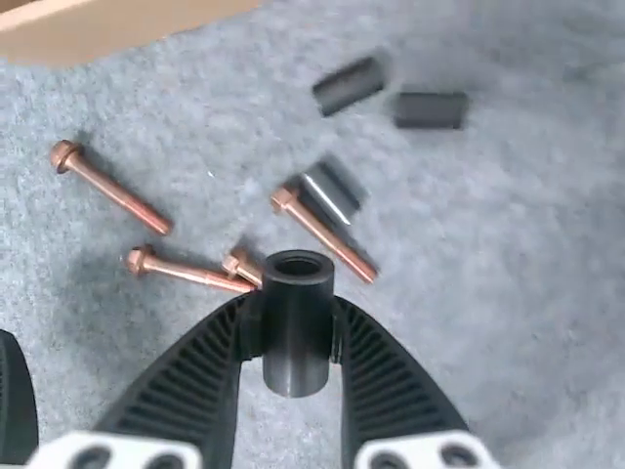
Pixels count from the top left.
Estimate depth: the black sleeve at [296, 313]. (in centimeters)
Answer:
Somewhere near 10.8 centimeters.
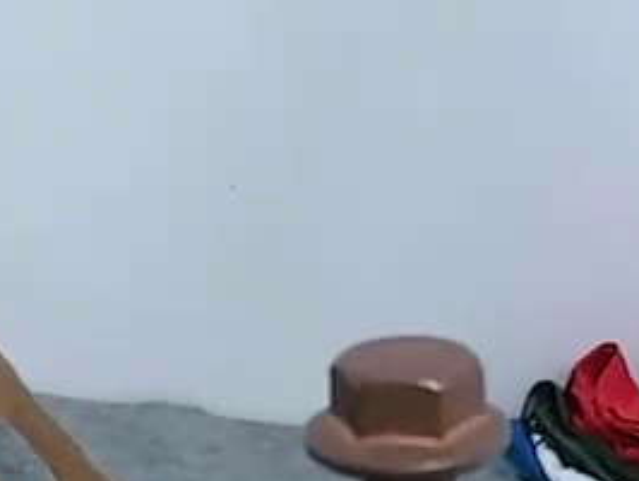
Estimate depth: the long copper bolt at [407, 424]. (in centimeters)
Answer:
Somewhere near 10.9 centimeters.
